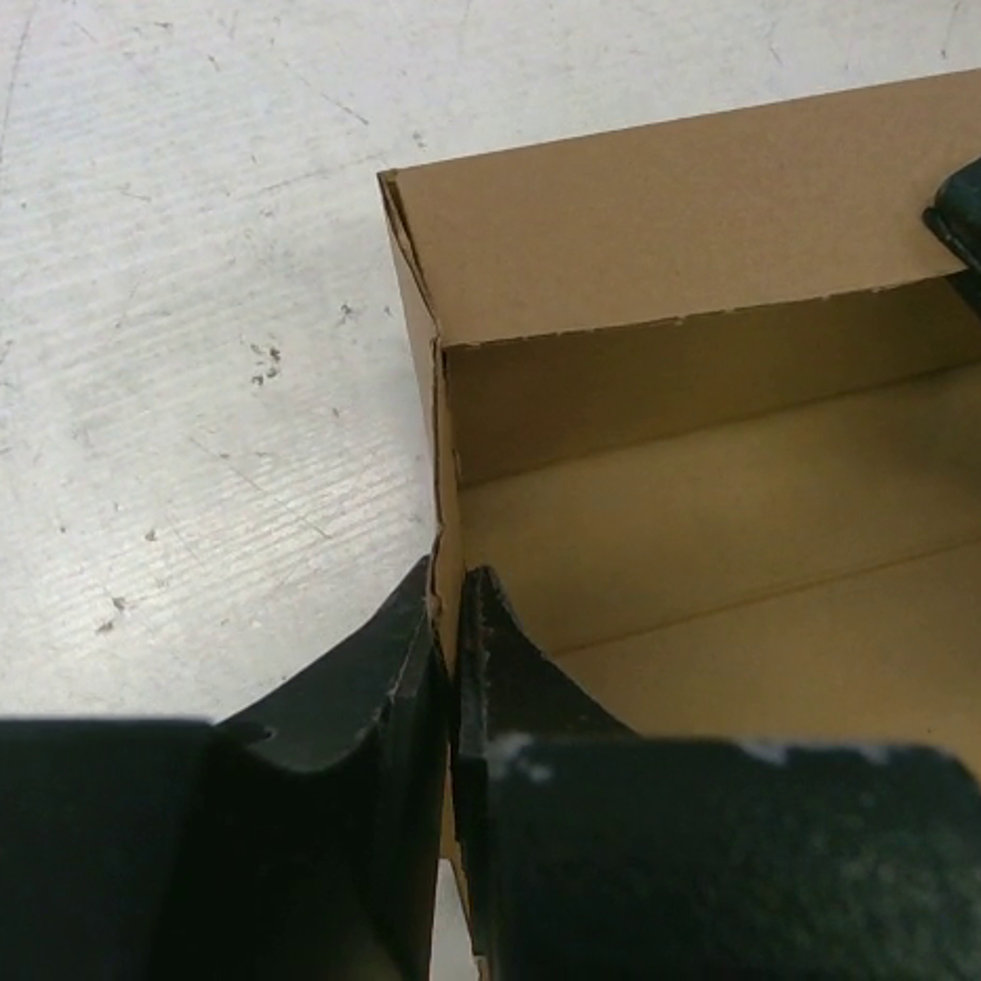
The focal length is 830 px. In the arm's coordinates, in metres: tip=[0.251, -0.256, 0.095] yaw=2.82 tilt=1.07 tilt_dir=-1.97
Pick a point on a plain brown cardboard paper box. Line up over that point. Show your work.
Plain brown cardboard paper box: pixel (754, 476)
Spot straight below the gripper: (434, 597)
Error right in the image: about 0.083 m
Error up in the image: about 0.032 m
Image right, in the arm's axes = (cos(yaw), sin(yaw)) = (cos(2.82), sin(2.82)) = (-0.949, 0.316)
Image up, in the arm's axes = (-sin(yaw), cos(yaw)) = (-0.316, -0.949)
Move = error right * image right + error up * image up = 0.083 * (-0.949, 0.316) + 0.032 * (-0.316, -0.949) = (-0.089, -0.004) m
Goal = tip + move = (0.251, -0.256) + (-0.089, -0.004) = (0.162, -0.260) m
Distance to move = sqrt((-0.089)^2 + (-0.004)^2) = 0.089 m
Lined up already (within 0.02 m)? 0.089 >= 0.02, so no
